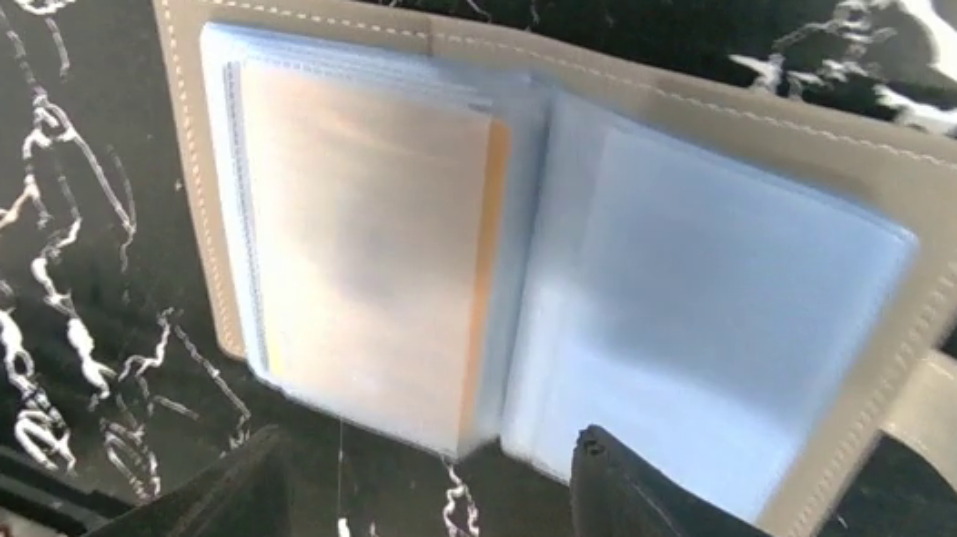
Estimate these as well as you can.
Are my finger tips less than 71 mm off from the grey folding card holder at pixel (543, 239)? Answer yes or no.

yes

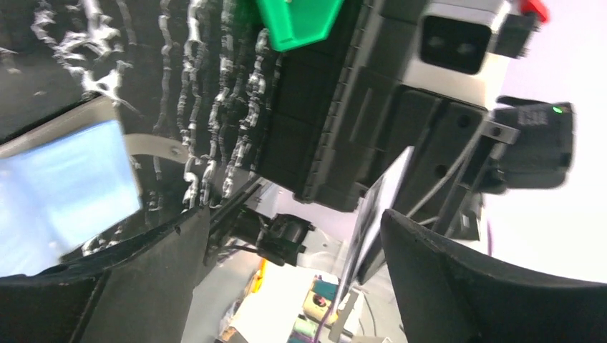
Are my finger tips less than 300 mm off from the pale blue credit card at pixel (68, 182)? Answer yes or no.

yes

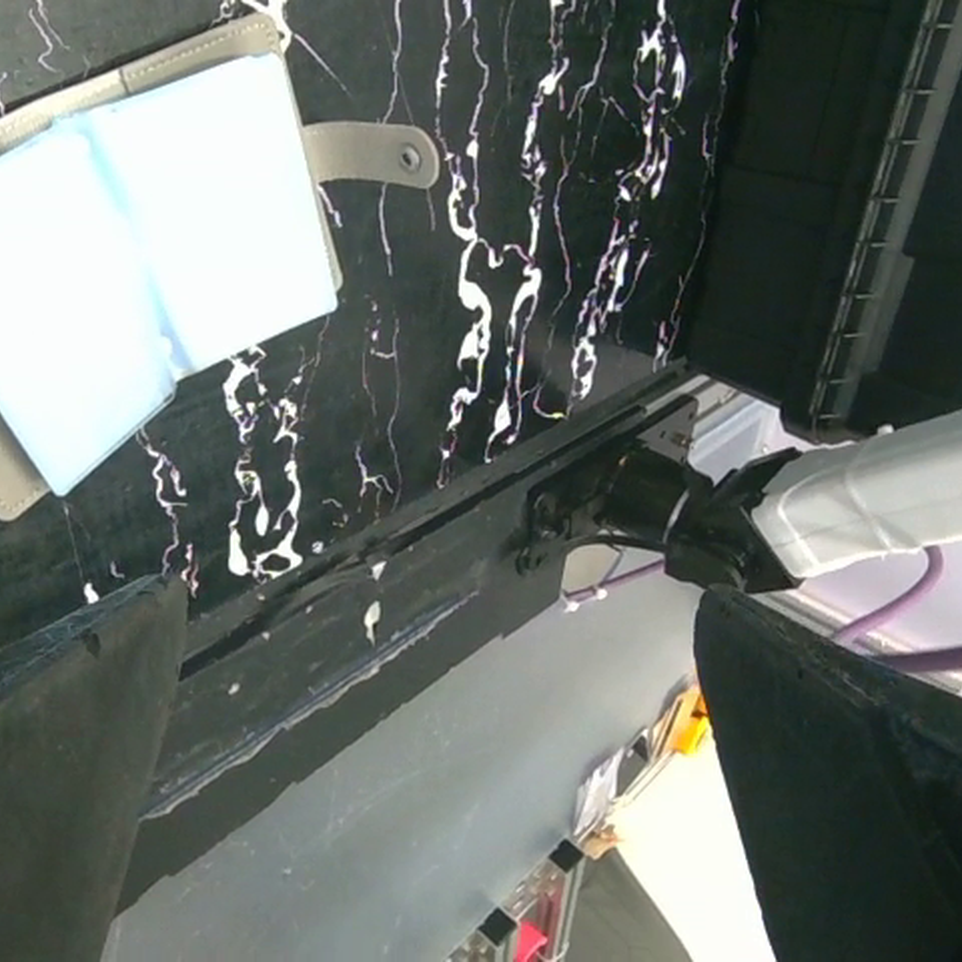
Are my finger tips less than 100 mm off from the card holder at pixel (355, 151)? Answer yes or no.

no

